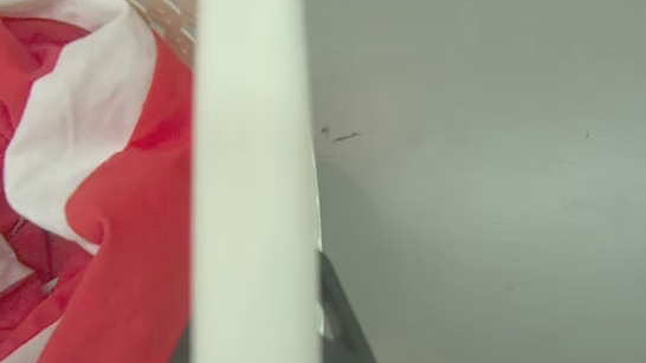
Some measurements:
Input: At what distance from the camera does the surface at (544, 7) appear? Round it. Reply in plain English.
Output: It's roughly 13 inches from the lens.
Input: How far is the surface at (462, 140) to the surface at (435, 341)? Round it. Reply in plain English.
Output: 4 inches or so.
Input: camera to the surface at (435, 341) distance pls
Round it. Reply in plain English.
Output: Close to 12 inches.
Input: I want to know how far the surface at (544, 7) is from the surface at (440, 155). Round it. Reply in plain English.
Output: Roughly 4 inches in a straight line.
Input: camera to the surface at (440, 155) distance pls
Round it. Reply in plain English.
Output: It's about 13 inches away.
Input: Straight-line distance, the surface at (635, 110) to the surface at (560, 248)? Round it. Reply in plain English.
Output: Somewhere around 3 inches.
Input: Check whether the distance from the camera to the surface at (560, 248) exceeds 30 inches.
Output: no
